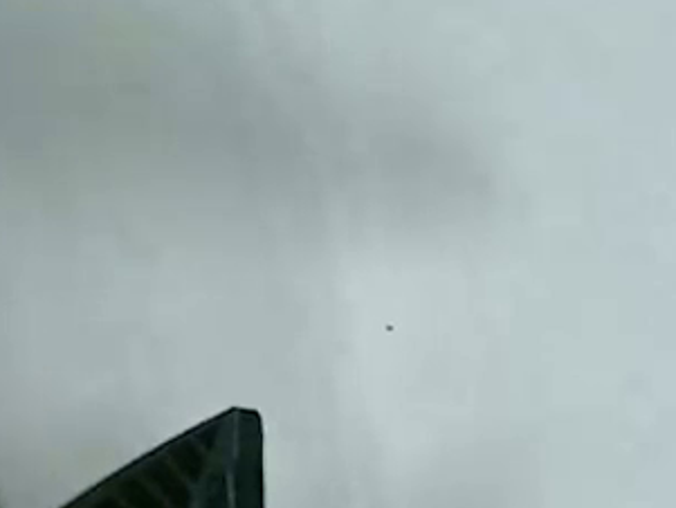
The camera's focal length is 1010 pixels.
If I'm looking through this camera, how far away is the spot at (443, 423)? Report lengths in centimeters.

18.2

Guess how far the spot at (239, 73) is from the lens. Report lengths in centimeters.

15.9

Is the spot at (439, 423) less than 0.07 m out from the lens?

no

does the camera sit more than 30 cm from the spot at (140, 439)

no

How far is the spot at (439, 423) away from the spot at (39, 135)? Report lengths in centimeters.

8.5

